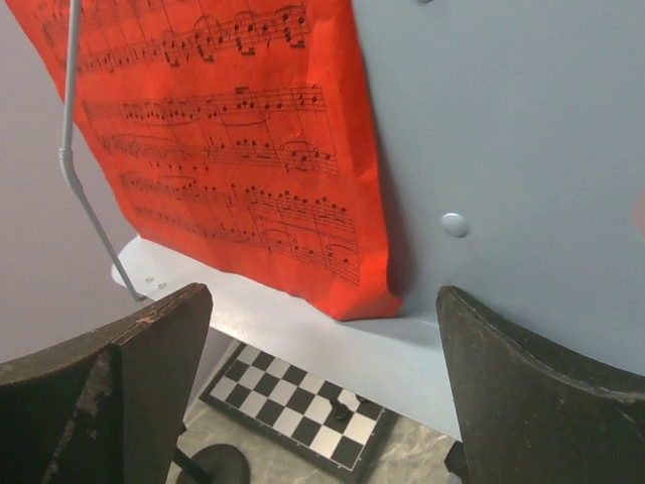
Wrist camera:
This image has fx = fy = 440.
Q1. What is the Euclidean distance from the gripper fingertips to the red page?
(A) 148 millimeters (B) 71 millimeters
A1. (B)

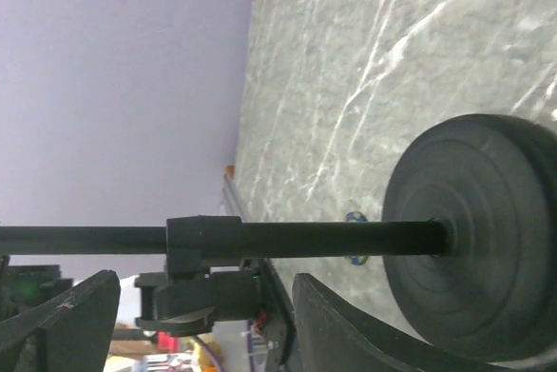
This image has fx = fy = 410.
Q2. What is the Euclidean distance from the gripper fingertips to the small round disc at (489, 175)?
(A) 270 millimeters (B) 134 millimeters (C) 66 millimeters
A2. (B)

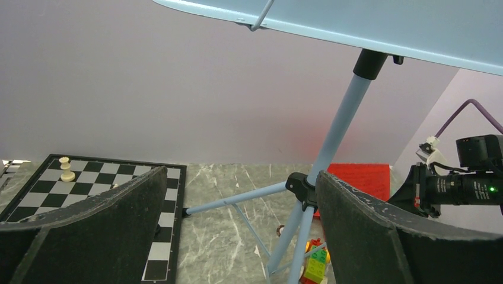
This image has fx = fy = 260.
Q3. What is the Euclidean distance from the gripper fingertips to the light blue music stand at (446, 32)?
(A) 200 millimeters (B) 91 millimeters (C) 135 millimeters
A3. (A)

